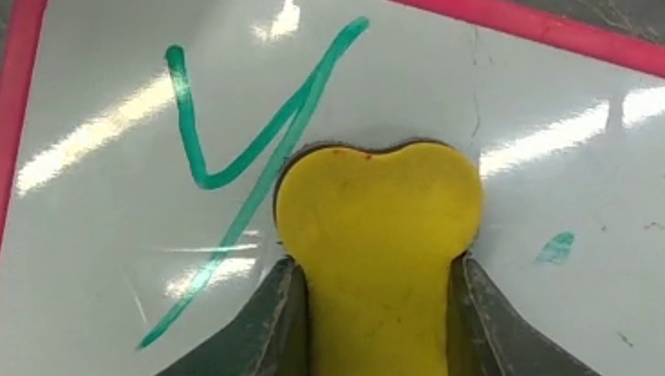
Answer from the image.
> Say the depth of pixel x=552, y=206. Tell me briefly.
Its depth is about 15.1 centimetres.
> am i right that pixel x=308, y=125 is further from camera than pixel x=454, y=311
Yes
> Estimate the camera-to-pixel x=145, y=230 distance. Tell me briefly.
The camera is 15.6 centimetres from pixel x=145, y=230.
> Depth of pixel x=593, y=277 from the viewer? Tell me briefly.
About 15.2 centimetres.
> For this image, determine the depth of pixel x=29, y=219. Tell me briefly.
It's 15.7 centimetres away.
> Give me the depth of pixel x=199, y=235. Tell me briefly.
Maybe 15.6 centimetres.
